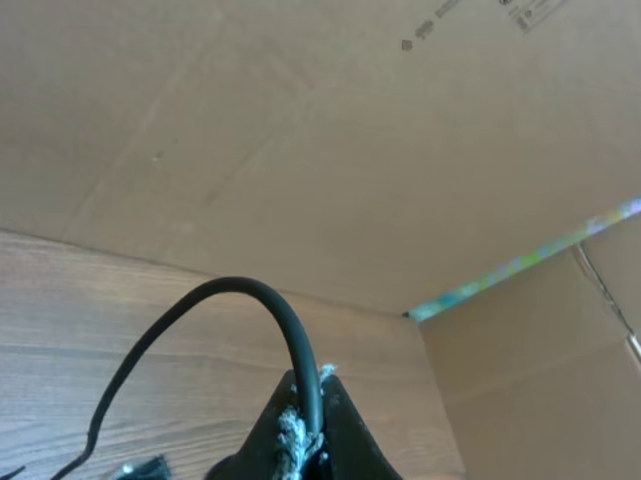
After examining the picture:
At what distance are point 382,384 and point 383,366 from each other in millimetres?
50

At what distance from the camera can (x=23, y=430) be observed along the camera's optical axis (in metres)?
0.493

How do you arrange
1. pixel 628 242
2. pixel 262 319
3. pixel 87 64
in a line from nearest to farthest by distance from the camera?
1. pixel 87 64
2. pixel 262 319
3. pixel 628 242

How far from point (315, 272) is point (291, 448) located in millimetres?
808

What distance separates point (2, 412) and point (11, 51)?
39.3cm

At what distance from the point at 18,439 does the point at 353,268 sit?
1.974 feet

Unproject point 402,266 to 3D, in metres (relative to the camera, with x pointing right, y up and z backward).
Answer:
(0.174, -0.055, -0.923)

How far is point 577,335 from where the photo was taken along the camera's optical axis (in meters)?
0.906

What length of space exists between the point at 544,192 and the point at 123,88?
2.315ft

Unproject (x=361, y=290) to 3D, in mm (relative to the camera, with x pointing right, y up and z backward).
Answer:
(91, -112, -976)

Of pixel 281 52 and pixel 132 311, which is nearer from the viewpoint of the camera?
pixel 281 52

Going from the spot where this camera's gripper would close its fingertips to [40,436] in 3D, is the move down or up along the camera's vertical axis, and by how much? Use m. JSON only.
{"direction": "down", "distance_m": 0.196}

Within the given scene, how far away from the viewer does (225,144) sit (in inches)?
21.80

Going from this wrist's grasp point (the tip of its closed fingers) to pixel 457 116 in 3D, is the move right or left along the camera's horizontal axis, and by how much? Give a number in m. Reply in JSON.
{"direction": "right", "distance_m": 0.188}

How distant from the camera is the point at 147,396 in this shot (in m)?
0.607

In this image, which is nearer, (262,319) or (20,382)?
(20,382)

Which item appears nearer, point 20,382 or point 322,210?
point 20,382

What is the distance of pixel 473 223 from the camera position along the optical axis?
2.730 feet

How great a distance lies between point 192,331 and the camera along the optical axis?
2.338 ft

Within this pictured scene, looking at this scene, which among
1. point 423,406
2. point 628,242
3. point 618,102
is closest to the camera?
point 618,102

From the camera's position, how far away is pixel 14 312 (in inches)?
21.60

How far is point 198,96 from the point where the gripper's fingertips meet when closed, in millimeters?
462

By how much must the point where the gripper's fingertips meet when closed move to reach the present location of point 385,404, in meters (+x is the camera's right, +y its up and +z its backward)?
(0.141, -0.321, -0.835)

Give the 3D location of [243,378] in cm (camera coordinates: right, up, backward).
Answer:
(-12.9, -23.3, -72.9)

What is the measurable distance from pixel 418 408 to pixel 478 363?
18.6cm

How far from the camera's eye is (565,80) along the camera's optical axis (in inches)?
22.66

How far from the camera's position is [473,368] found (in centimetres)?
105.4
